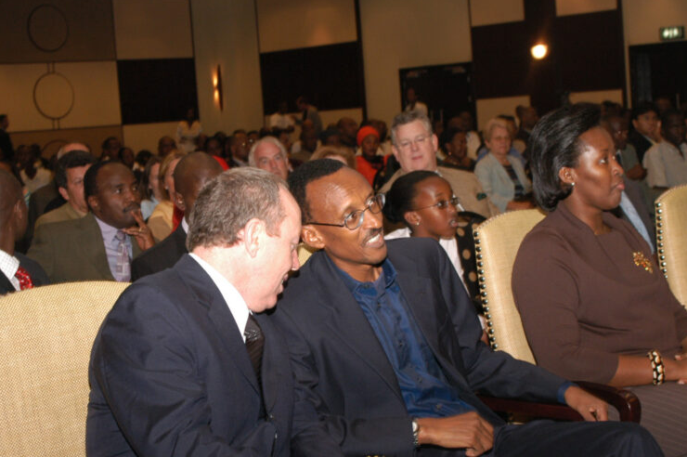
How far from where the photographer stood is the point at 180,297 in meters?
1.82

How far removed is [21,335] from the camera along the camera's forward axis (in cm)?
208

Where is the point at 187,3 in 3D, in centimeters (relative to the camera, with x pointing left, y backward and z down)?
(310, -1823, -449)

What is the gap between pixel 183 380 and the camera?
172cm

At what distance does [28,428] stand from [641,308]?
5.91ft

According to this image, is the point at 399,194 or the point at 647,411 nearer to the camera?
the point at 647,411

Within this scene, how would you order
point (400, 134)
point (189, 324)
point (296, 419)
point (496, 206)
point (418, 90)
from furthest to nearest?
point (418, 90) → point (496, 206) → point (400, 134) → point (296, 419) → point (189, 324)

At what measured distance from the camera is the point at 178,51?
1819cm

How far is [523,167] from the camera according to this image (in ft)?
25.2

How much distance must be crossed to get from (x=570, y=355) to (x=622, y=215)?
5.64ft

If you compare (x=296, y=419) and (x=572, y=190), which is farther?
(x=572, y=190)

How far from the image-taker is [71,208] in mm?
5078

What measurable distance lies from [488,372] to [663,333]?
635mm

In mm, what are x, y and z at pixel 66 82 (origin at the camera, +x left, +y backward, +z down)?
(5072, -16717, -2675)

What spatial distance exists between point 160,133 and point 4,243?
49.5ft

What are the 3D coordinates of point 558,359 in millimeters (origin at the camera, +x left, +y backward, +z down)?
(-625, -2622, 379)

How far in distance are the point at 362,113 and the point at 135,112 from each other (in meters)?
4.43

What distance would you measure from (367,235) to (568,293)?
694 millimetres

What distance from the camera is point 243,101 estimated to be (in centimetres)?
1897

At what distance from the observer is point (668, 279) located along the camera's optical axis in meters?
3.43

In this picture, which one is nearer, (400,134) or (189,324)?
(189,324)

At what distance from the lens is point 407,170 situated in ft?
16.3

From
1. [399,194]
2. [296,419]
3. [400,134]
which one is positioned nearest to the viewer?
[296,419]
